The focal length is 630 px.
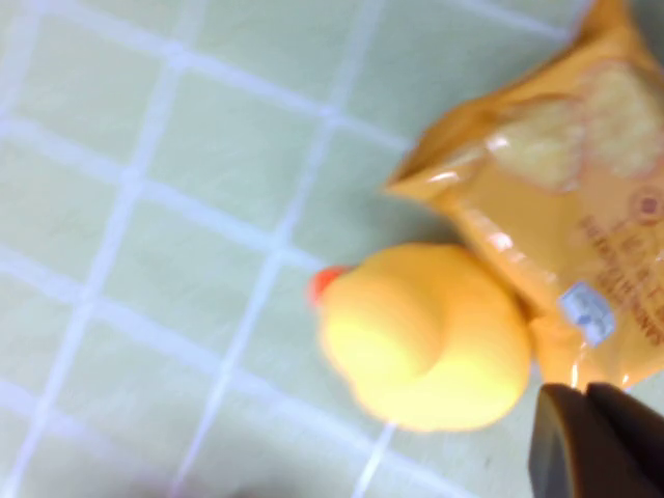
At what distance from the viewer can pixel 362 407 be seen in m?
0.18

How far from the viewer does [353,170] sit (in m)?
0.18

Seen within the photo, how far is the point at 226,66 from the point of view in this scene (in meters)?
0.19

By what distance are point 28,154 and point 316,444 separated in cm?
12.9

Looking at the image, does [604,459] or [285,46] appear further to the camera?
[285,46]

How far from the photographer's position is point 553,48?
6.66 inches

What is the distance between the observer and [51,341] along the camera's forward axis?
203 mm

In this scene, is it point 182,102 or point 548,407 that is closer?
point 548,407

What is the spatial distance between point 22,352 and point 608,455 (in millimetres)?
181

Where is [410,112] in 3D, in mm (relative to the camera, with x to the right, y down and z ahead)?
(23, -43, 177)

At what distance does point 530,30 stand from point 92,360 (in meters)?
0.16

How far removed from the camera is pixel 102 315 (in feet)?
0.65

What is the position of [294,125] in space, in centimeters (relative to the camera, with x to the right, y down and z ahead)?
(-1.0, -4.1, 18.4)

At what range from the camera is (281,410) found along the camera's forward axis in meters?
0.19

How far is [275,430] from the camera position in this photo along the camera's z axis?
0.621 ft

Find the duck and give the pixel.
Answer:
(425,336)

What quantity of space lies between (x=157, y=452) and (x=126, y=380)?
25mm

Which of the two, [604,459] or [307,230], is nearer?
[604,459]
